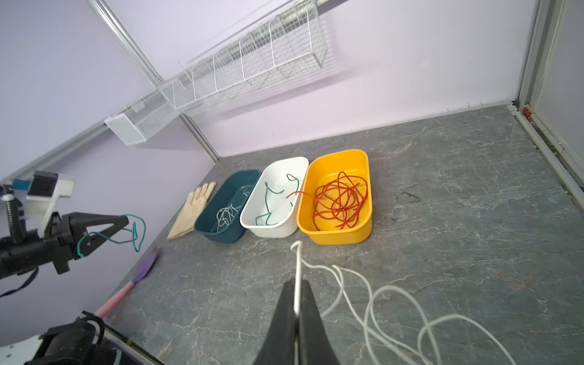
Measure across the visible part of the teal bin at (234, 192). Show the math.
Real span ≈ 25.3 cm
Opposite edges: (211, 240), (256, 170)
Span in pixels = sqrt((256 - 211)^2 + (240 - 170)^2) = 83 px
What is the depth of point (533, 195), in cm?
35.7
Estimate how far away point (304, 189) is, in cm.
52.0
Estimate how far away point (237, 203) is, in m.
0.712
